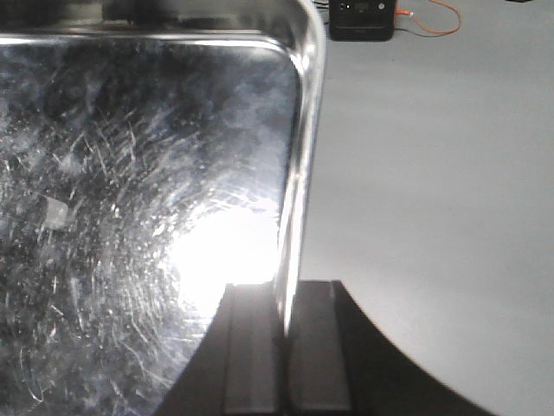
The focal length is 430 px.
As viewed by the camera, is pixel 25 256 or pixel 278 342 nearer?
pixel 278 342

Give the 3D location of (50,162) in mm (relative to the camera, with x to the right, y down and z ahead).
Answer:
(-97, -13, 185)

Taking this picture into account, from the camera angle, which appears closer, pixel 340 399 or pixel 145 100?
pixel 340 399

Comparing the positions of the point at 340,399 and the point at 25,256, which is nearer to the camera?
the point at 340,399

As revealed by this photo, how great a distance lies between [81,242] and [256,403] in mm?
123

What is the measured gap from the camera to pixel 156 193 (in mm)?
173

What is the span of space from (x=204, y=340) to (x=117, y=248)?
0.305 ft

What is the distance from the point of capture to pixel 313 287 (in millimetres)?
105

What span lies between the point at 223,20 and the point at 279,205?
85 millimetres

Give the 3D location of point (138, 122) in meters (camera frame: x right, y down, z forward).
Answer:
(-0.058, -0.030, 0.183)

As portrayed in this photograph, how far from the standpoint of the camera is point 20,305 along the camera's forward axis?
0.556ft

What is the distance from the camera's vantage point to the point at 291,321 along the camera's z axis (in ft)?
0.31

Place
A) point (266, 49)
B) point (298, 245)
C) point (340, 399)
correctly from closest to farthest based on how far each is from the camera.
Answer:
point (340, 399) < point (298, 245) < point (266, 49)

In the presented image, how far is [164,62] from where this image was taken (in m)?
0.19

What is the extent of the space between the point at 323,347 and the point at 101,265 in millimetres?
113

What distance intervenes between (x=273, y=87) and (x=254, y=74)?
1.0cm

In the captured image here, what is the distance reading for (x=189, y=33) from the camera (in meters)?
0.19

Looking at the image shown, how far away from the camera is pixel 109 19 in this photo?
0.656 ft

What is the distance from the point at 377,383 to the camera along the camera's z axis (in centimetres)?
7.2

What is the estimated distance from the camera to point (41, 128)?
0.625ft

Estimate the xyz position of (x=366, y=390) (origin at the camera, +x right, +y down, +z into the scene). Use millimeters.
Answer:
(15, 33, 71)

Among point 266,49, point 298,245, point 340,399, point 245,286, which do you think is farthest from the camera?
point 266,49
